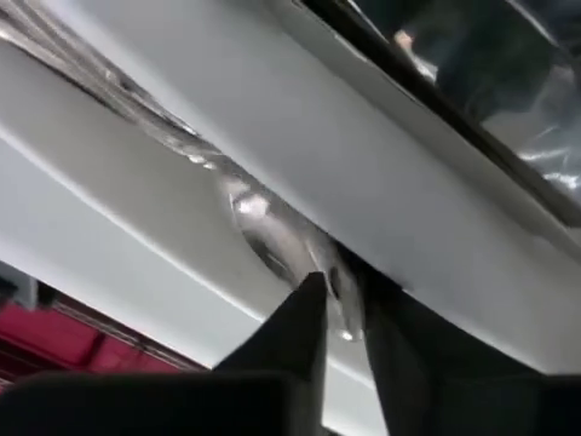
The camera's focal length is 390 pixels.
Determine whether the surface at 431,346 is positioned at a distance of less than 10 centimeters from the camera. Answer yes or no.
Yes.

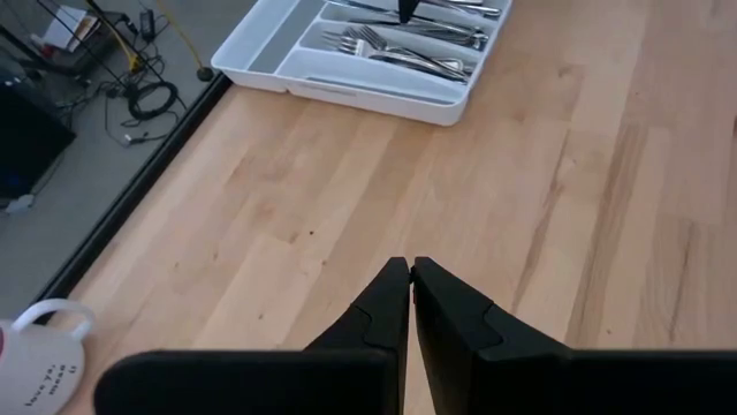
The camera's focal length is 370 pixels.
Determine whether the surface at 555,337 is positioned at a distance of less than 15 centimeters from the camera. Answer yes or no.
No.

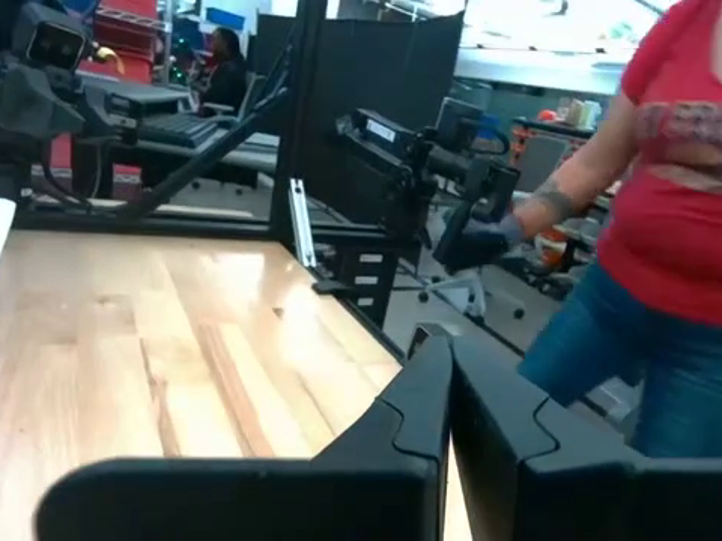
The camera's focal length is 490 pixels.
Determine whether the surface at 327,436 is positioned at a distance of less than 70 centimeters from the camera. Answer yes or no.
Yes.

